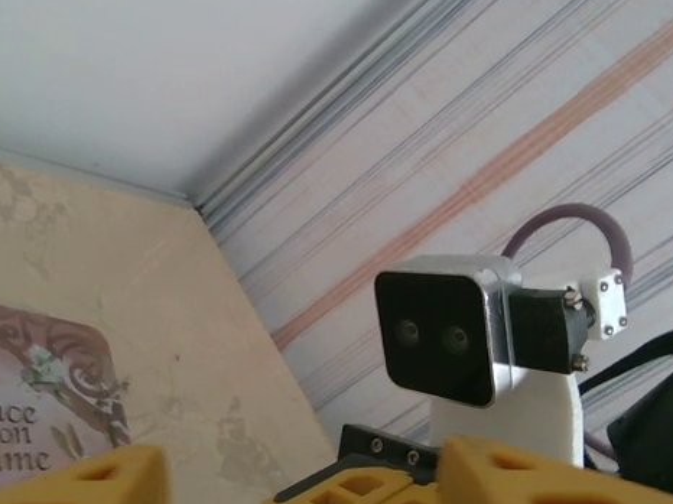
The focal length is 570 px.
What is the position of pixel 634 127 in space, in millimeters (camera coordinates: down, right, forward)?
(-152, 364, 715)

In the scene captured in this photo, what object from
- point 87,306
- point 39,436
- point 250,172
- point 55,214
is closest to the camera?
point 39,436

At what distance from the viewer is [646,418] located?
0.211 m

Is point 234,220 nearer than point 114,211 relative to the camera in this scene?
No

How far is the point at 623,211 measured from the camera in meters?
0.711

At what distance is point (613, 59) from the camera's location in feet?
2.400

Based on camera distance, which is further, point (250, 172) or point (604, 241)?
point (250, 172)

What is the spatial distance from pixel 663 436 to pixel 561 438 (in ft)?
0.187

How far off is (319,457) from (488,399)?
1.900 ft

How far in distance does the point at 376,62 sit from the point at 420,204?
0.226 metres

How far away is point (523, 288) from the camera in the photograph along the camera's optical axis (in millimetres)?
168

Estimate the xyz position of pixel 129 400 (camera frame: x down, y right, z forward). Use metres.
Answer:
(0.136, -0.189, 0.499)

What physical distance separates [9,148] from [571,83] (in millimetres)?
719

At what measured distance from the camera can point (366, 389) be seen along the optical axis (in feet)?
2.656

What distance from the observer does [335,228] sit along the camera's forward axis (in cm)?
85.3

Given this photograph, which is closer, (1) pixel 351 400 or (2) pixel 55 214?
(2) pixel 55 214

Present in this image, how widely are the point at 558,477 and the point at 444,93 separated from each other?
78.5 centimetres

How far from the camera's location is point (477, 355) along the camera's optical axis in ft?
0.552

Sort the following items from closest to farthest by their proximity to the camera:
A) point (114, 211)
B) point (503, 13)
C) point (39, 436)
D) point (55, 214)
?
1. point (39, 436)
2. point (55, 214)
3. point (114, 211)
4. point (503, 13)

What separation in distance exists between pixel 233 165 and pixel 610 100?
1.813 ft

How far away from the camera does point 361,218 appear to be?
0.839m

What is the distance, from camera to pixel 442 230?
792mm

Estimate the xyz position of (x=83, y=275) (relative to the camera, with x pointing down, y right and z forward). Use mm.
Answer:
(24, -259, 557)
